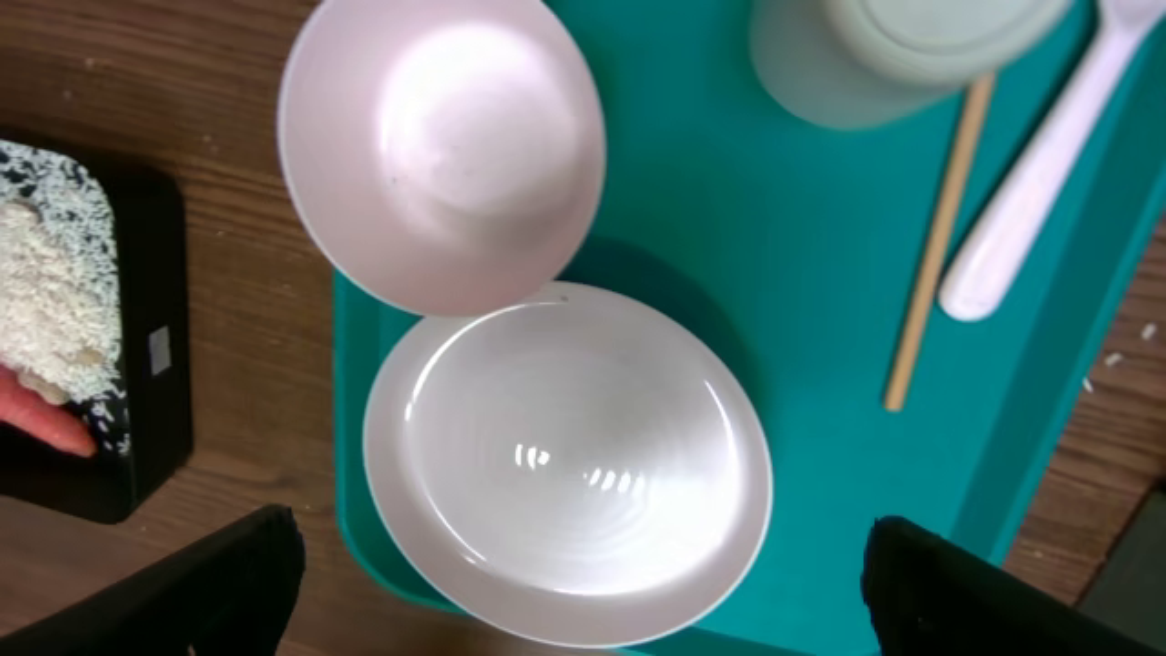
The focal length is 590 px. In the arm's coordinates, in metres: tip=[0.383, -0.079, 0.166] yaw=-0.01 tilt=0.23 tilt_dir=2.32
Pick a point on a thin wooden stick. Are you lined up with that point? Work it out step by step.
Thin wooden stick: pixel (977, 101)
Spot straight below the gripper: (644, 308)
Gap right in the picture ≈ 0.113 m
Gap up in the picture ≈ 0.079 m
Picture right, in the arm's axes = (cos(yaw), sin(yaw)) = (cos(-0.01), sin(-0.01)) = (1.000, -0.010)
Picture up, in the arm's axes = (-sin(yaw), cos(yaw)) = (0.010, 1.000)
Move = gap right * picture right + gap up * picture up = 0.113 * (1.000, -0.010) + 0.079 * (0.010, 1.000) = (0.114, 0.078) m
Goal = tip + move = (0.383, -0.079) + (0.114, 0.078) = (0.497, -0.001) m
Length of the move = sqrt(0.114^2 + 0.078^2) = 0.138 m
Lined up (within 0.02 m)? 0.138 >= 0.02, so no
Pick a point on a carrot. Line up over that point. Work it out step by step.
Carrot: pixel (39, 418)
Spot straight below the gripper: (644, 308)
Gap right in the picture ≈ -0.324 m
Gap up in the picture ≈ -0.079 m
Picture right, in the arm's axes = (cos(yaw), sin(yaw)) = (cos(-0.01), sin(-0.01)) = (1.000, -0.010)
Picture up, in the arm's axes = (-sin(yaw), cos(yaw)) = (0.010, 1.000)
Move = gap right * picture right + gap up * picture up = -0.324 * (1.000, -0.010) + (-0.079) * (0.010, 1.000) = (-0.325, -0.076) m
Goal = tip + move = (0.383, -0.079) + (-0.325, -0.076) = (0.058, -0.155) m
Length of the move = sqrt((-0.325)^2 + (-0.076)^2) = 0.334 m
Lined up to begin with (within 0.02 m)? 0.334 >= 0.02, so no
